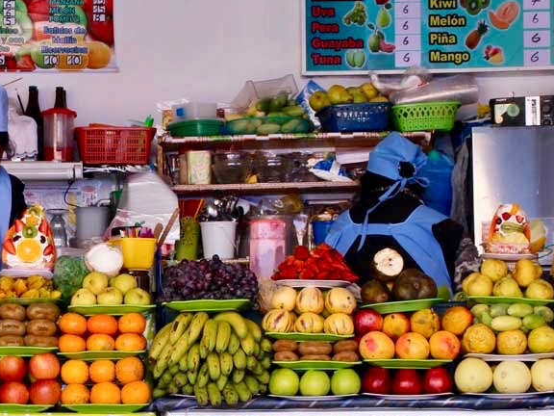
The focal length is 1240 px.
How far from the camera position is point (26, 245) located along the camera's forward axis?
182 inches

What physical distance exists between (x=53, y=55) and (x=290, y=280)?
3.30 metres

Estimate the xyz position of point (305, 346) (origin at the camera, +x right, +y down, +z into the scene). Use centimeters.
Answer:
(10, 49, 444)

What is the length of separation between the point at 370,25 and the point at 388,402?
11.6ft

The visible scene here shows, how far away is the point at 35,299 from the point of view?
4.44 metres

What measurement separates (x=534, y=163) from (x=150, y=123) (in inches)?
85.1

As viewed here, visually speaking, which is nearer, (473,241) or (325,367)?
(325,367)

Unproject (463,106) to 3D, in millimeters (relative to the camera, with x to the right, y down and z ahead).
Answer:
(1072, -584, 7336)

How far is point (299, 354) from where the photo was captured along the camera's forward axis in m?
4.45

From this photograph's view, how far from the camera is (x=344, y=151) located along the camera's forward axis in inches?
281

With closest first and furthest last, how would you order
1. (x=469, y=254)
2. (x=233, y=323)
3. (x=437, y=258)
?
(x=233, y=323)
(x=469, y=254)
(x=437, y=258)

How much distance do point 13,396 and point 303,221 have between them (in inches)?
123

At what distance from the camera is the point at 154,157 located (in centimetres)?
721

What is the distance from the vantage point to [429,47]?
7472mm

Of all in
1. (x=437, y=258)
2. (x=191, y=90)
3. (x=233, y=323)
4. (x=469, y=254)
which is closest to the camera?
(x=233, y=323)

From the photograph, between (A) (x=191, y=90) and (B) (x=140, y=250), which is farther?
(A) (x=191, y=90)

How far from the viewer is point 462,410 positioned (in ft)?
14.5

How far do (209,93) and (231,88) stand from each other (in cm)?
14

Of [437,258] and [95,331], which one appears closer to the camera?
[95,331]

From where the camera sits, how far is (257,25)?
7494 mm

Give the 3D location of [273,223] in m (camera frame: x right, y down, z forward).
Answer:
(-0.02, 0.09, 6.98)

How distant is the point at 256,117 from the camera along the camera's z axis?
22.9ft

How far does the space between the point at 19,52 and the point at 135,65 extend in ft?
2.24
